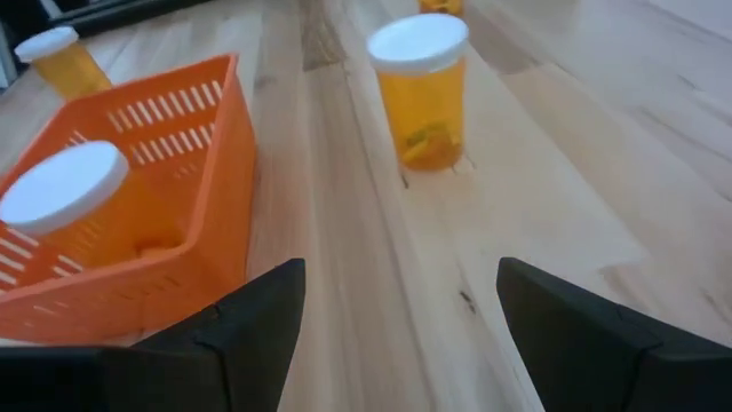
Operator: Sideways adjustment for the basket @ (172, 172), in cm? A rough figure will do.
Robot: left 14
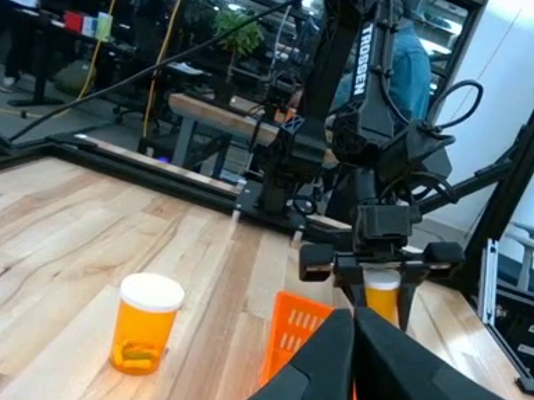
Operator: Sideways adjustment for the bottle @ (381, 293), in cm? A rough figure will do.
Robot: right 6
